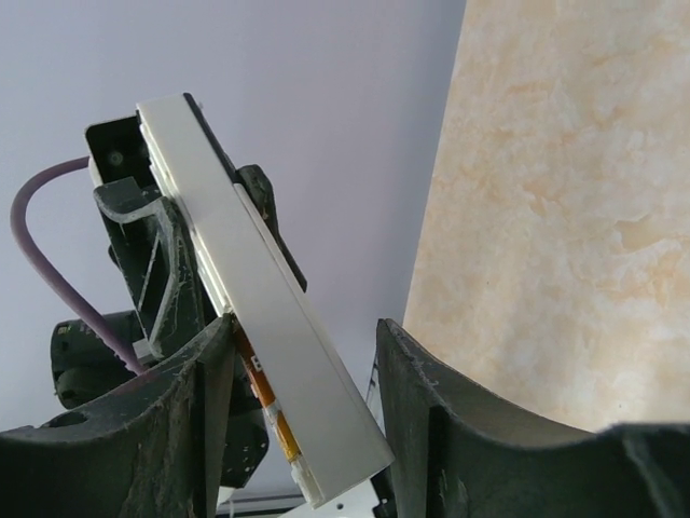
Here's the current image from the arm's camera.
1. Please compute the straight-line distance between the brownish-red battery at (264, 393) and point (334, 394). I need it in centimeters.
2.2 cm
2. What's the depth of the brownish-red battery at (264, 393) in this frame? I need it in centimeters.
13.1 cm
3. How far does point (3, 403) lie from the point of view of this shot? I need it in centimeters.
60.3 cm
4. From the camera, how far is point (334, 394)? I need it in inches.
4.8 in
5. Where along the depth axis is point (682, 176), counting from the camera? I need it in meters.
0.370 m
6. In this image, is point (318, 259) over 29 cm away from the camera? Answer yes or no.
yes
